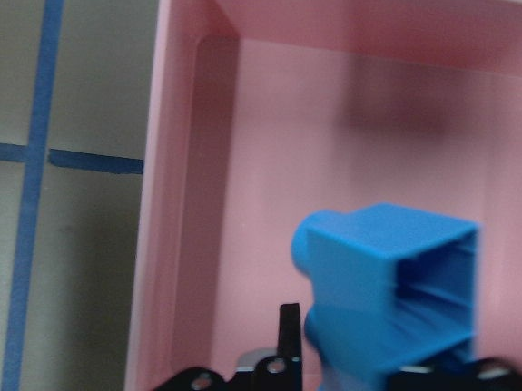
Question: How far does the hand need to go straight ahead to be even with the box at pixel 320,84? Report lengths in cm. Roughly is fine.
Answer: Still 13 centimeters.

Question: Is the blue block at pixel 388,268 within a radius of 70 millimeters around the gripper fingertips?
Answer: Yep.

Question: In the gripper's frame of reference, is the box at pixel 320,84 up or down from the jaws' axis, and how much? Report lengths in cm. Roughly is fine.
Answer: The gripper should go 10 centimeters up.

